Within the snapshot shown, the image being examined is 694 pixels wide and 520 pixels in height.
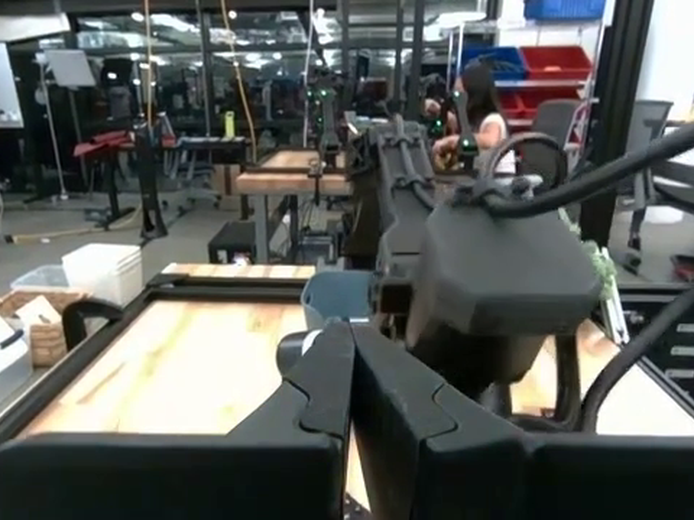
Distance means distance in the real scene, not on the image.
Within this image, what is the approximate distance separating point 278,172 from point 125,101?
304.1 cm

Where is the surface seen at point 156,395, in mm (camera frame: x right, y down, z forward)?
(-230, 163, 544)

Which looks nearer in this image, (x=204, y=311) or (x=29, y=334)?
(x=204, y=311)

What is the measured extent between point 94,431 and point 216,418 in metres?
0.129

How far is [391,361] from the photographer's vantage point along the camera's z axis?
0.275ft

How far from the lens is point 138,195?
4884 millimetres

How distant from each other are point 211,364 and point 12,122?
4.882 meters

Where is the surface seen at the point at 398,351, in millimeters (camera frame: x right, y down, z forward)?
(9, 17, 89)

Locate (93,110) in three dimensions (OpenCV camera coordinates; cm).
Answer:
(-253.9, -149.8, 447.5)

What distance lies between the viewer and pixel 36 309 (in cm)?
215.5

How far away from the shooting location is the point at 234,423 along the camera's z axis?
500mm

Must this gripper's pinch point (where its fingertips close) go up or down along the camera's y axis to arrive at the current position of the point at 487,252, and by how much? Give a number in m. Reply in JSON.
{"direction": "up", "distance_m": 0.023}

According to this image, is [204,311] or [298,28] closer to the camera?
[204,311]

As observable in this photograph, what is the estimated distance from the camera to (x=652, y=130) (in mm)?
3092

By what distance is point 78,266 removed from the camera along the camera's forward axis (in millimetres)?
2628

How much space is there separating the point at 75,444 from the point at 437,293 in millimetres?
156

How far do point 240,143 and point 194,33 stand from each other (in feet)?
4.317

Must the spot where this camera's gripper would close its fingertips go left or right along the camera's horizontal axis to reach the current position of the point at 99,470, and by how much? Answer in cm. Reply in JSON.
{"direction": "left", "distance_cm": 1.9}

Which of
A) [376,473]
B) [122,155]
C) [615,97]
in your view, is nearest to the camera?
[376,473]

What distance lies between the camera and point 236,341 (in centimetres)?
67.3

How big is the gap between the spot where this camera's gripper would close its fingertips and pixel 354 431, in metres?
0.021

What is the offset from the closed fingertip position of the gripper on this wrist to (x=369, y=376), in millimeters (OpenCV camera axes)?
(3, 0, -26)

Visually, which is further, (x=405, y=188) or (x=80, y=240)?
(x=80, y=240)

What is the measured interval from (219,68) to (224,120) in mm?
580

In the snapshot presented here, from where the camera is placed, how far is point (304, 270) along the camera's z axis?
37.25 inches

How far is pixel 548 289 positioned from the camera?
0.560 ft

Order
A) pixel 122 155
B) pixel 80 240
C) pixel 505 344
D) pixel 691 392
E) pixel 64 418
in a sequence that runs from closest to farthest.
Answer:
1. pixel 505 344
2. pixel 64 418
3. pixel 691 392
4. pixel 80 240
5. pixel 122 155
